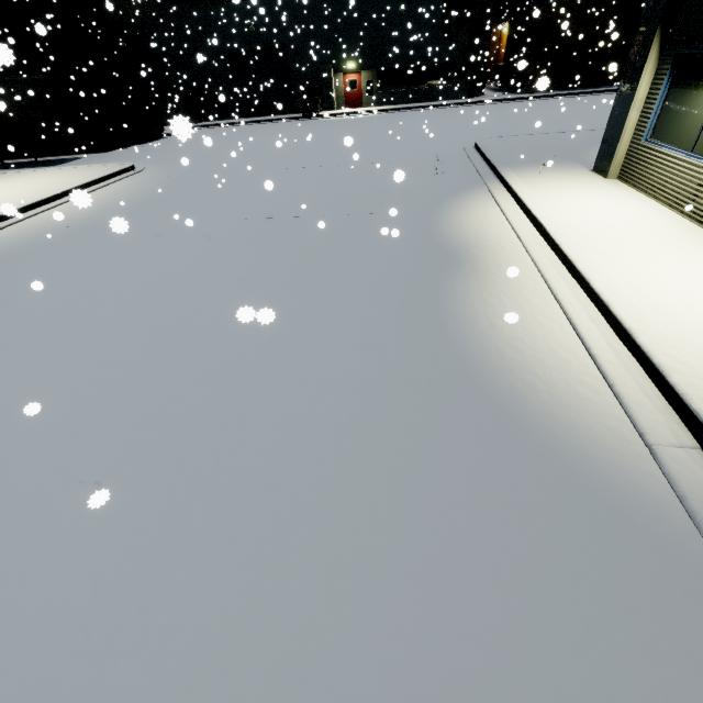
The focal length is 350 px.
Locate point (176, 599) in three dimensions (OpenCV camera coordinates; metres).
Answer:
(-1.30, 1.84, 2.62)

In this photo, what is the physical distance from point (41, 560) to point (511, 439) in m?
4.25

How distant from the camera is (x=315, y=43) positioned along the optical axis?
27.1 meters

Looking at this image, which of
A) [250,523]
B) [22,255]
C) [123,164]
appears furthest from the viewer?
[123,164]

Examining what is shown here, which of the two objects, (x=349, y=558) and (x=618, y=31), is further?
(x=618, y=31)

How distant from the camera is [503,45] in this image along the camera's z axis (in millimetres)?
51438

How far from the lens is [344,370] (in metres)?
4.42

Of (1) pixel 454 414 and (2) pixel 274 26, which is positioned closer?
(1) pixel 454 414

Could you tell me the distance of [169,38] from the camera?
28.0 metres

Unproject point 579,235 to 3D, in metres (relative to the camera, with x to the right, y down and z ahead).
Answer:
(4.12, -2.10, 6.36)

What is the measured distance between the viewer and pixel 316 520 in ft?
9.80

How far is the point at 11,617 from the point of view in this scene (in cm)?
260

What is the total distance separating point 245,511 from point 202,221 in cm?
890

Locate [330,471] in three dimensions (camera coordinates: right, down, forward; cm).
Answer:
(-20, 114, 334)

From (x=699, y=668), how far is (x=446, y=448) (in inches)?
78.4

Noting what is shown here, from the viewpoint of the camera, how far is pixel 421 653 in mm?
2260

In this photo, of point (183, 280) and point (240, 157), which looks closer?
point (183, 280)

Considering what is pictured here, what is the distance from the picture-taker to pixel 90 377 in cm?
476

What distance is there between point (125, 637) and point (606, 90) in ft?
118

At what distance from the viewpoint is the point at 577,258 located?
5.62 m

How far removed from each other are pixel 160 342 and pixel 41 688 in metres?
3.89

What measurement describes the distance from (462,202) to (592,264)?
4.57 metres

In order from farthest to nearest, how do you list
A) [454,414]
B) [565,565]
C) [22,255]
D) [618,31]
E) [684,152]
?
[618,31]
[22,255]
[684,152]
[454,414]
[565,565]
